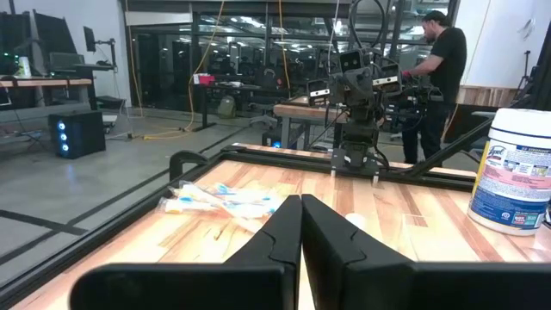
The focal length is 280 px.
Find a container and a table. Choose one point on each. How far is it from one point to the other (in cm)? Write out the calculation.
Container: pixel (513, 172), depth ≈ 47.1 cm
Table: pixel (301, 111), depth ≈ 199.9 cm
Difference in the image plane ≈ 42.3 cm
Depth difference = 199.9 − 47.1 = 152.8 cm
Total distance = √(difference in the image plane² + depth difference²) = √(42.3² + 152.8²) = 158.5 cm
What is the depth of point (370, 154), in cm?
75.1
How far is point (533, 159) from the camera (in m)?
0.45
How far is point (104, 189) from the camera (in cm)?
246.4
